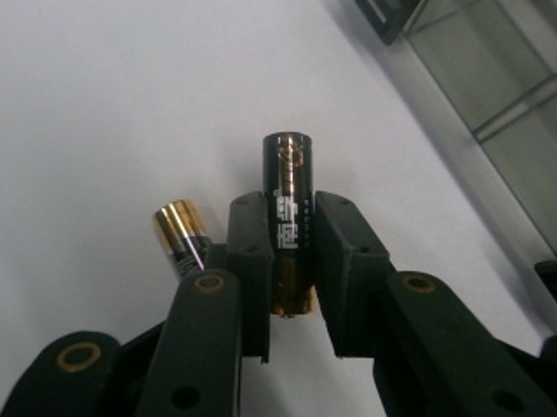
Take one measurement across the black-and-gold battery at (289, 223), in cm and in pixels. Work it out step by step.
Real span ≈ 4.7 cm
Opposite edges: (286, 132), (292, 314)
Span in pixels = √((292 - 286)² + (314 - 132)²) = 182 px
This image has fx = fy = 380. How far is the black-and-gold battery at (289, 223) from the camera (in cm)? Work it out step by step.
Distance = focal length × real span / span in pixels = 380 × 4.7 / 182 = 9.8 cm
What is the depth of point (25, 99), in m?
0.144
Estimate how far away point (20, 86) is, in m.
0.145
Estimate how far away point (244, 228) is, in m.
0.086
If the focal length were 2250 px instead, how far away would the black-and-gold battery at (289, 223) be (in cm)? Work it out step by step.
Distance = focal length × real span / span in pixels = 2250 × 4.7 / 182 = 58.1 cm
